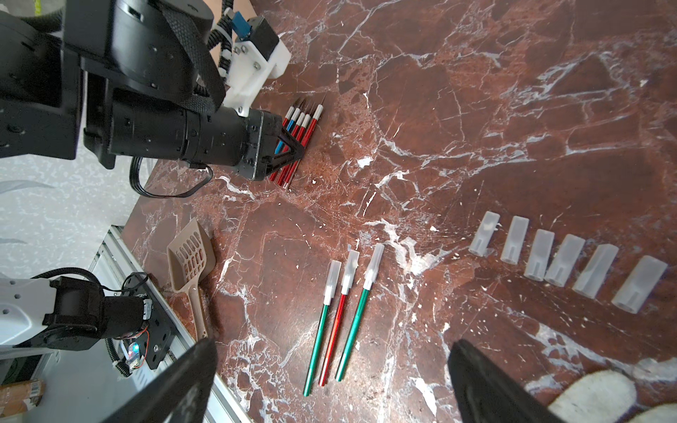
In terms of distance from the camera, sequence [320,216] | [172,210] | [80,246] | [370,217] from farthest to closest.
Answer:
[80,246]
[172,210]
[320,216]
[370,217]

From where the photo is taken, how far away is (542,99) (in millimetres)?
237

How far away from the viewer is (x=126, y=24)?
0.140m

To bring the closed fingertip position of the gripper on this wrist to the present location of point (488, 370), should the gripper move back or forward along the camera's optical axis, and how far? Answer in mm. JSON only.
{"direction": "back", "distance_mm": 21}

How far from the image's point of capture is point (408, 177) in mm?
281

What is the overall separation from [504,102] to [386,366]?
285mm

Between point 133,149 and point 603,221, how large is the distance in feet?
1.248

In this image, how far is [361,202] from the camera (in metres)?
0.301

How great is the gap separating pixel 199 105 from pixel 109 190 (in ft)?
1.964

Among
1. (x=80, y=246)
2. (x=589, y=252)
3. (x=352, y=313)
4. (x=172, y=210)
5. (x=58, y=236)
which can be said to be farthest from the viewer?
(x=80, y=246)

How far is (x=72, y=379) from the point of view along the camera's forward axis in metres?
0.512

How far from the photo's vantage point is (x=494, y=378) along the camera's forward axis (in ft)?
0.232

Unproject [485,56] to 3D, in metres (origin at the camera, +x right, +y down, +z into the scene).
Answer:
(0.180, -0.168, 0.275)

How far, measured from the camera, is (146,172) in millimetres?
632

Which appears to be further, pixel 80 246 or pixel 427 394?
pixel 80 246

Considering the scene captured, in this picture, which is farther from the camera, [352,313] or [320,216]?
[320,216]

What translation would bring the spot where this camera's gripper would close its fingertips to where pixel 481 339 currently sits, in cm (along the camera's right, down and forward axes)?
(13.4, 5.4, 11.5)

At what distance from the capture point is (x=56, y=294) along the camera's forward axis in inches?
13.08

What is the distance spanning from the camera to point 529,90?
0.244 metres

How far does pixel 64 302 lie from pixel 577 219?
24.04 inches

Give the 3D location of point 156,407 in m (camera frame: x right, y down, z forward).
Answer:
(-0.047, 0.049, 0.064)

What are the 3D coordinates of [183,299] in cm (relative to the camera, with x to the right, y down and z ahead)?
(-25.5, 14.1, 41.3)

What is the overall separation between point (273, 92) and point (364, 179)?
268mm

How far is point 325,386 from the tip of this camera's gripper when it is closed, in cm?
21.1

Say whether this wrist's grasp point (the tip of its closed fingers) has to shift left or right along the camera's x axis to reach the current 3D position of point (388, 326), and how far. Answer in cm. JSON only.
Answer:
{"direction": "right", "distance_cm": 6.1}

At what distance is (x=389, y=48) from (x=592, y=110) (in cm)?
24.1

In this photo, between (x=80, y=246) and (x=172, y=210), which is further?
(x=80, y=246)
